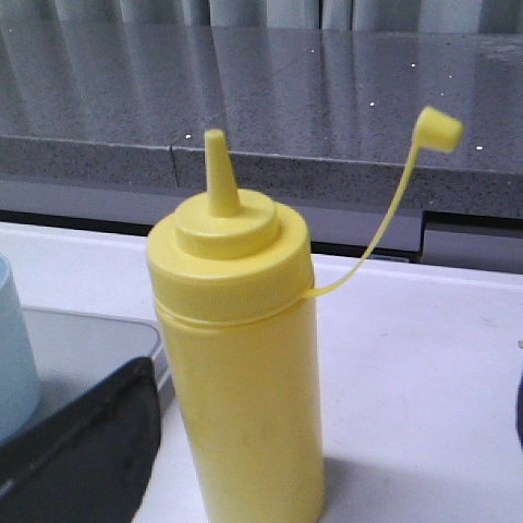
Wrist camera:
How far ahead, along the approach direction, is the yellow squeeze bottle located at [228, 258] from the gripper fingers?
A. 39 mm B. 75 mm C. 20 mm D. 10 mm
B
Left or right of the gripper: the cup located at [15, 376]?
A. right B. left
B
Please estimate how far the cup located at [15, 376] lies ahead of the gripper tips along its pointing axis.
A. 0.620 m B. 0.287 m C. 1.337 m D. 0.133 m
D
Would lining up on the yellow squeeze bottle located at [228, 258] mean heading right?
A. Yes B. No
B
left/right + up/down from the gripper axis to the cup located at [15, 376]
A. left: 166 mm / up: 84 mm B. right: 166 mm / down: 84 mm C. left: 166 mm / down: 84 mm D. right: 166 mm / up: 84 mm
C
